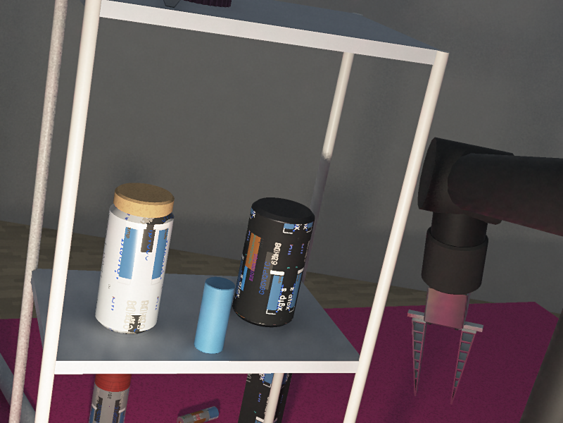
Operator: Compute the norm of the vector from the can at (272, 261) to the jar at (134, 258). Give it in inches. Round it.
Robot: around 6 inches
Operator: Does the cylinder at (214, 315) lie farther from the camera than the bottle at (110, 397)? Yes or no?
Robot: no
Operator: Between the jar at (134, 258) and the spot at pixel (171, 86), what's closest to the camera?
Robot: the jar at (134, 258)
